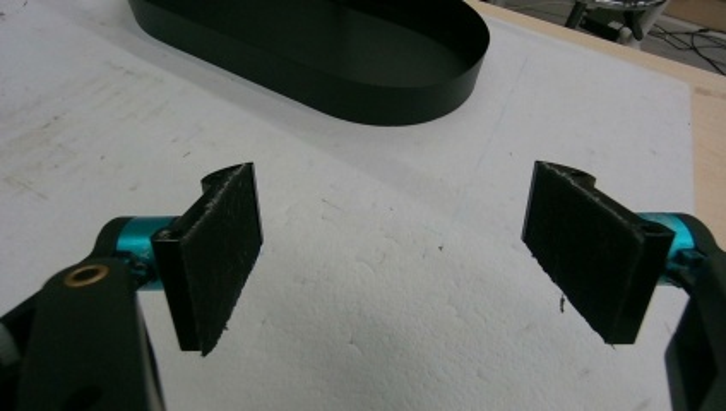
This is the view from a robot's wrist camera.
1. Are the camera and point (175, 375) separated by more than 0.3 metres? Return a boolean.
False
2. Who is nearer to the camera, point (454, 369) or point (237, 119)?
That would be point (454, 369).
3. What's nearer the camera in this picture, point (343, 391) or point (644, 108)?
Point (343, 391) is nearer.
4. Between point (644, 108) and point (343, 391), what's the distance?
Straight line: 0.287 metres.
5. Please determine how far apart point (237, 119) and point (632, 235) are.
I get 0.214 metres.
